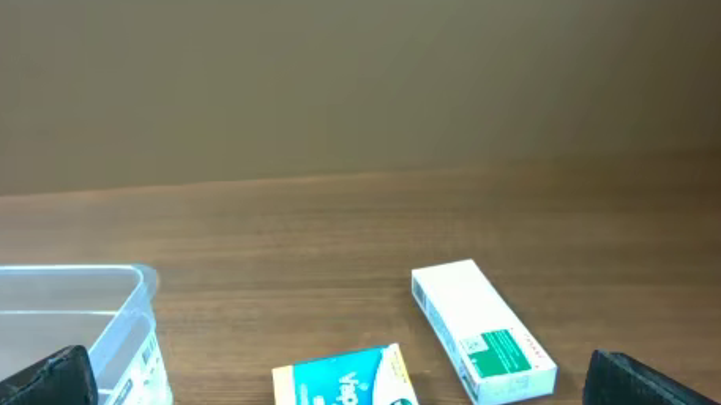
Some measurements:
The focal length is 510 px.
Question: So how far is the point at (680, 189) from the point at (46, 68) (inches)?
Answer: Between the point at (680, 189) and the point at (46, 68), the distance is 28 inches.

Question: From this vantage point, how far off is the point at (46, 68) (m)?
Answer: From where the picture was taken, the point at (46, 68) is about 0.58 meters away.

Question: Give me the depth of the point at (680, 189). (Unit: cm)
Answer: In this image, the depth of the point at (680, 189) is roughly 54 centimeters.

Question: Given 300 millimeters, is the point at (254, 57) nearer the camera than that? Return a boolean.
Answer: False

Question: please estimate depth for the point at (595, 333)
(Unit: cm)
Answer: Seen from the camera, the point at (595, 333) lies at a depth of 36 centimeters.

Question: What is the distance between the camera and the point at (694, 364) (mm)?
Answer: Looking through the camera, the point at (694, 364) is about 331 millimeters away.

